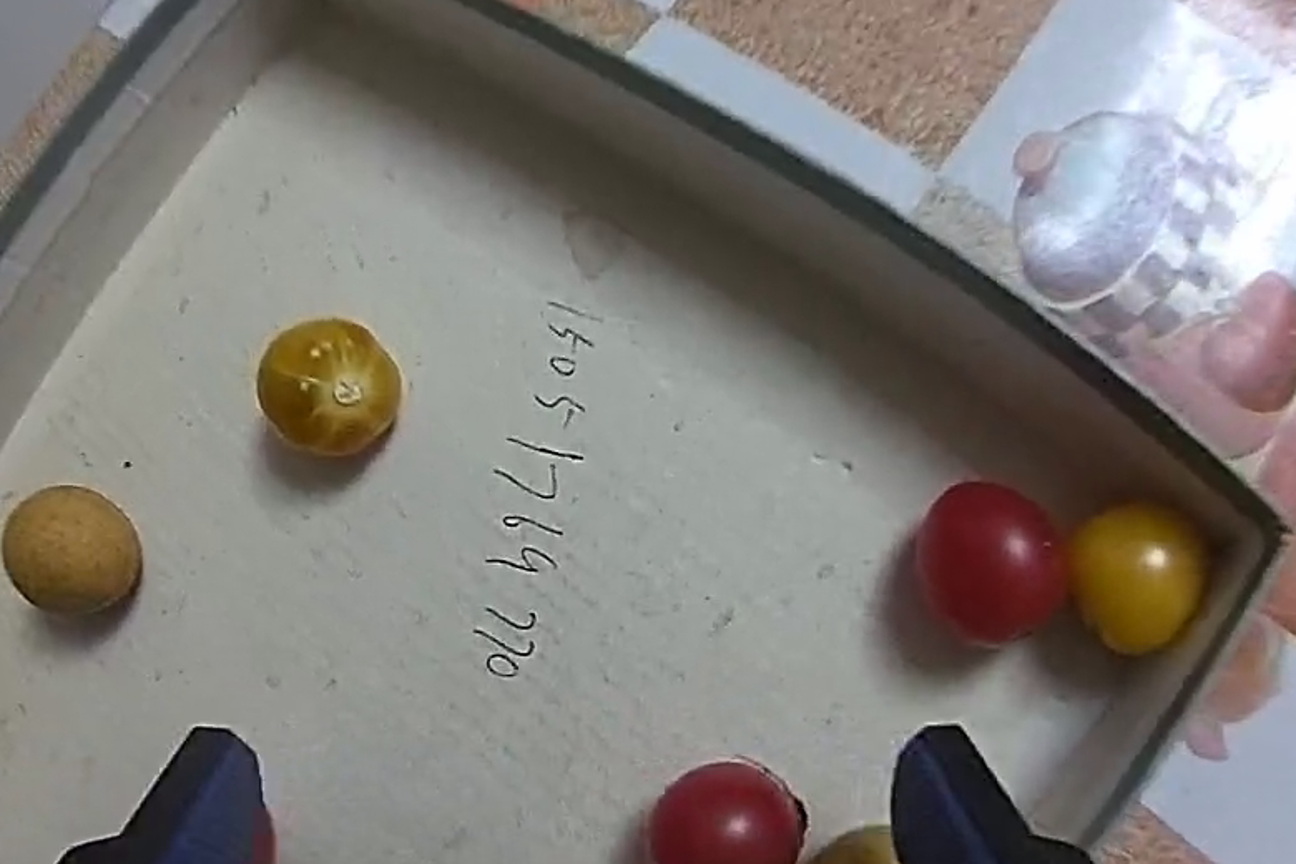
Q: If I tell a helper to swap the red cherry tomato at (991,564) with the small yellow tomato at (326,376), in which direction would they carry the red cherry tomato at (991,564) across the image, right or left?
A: left
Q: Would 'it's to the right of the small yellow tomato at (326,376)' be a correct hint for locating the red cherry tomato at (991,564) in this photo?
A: yes
